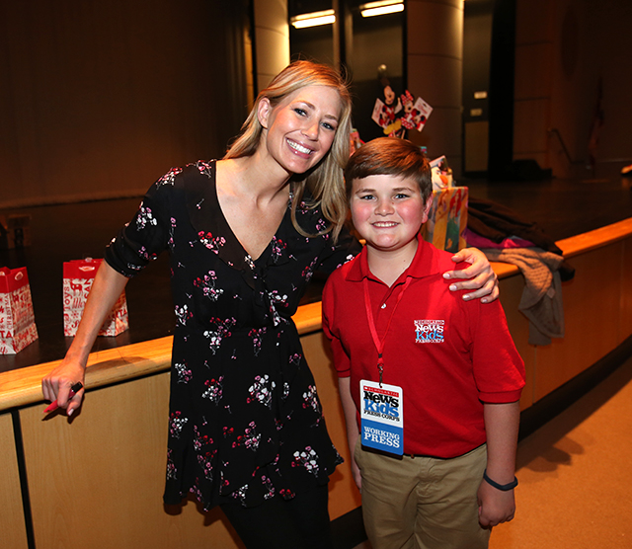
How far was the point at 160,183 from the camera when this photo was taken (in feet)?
4.28

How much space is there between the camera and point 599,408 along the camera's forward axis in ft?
10.4

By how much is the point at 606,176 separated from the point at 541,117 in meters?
2.03

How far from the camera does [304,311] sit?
6.50 feet

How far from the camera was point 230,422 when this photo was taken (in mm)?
1312

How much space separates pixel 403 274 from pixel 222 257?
42cm

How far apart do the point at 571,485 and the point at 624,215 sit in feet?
9.30

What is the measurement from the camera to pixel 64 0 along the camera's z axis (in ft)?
34.0

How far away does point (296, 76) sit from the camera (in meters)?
1.32

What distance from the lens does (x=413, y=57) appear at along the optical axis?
9594 mm

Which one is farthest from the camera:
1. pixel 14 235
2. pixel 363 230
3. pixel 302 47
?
pixel 302 47

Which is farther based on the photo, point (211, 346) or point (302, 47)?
point (302, 47)

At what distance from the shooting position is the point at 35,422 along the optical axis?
1.33m

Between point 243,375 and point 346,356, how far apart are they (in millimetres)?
301

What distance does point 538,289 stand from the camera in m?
2.52

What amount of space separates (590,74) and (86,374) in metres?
15.6

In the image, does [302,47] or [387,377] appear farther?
[302,47]

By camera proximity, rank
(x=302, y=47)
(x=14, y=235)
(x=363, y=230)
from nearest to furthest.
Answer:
(x=363, y=230) → (x=14, y=235) → (x=302, y=47)

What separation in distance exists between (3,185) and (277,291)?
1036 cm

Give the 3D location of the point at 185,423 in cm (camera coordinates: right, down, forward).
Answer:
(-31, 36, 134)

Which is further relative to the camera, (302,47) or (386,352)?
(302,47)

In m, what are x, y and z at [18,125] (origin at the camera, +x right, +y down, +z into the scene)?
(-5.34, -2.67, 10.03)

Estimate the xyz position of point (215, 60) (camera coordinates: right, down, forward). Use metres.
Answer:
(-2.31, -4.92, 12.86)
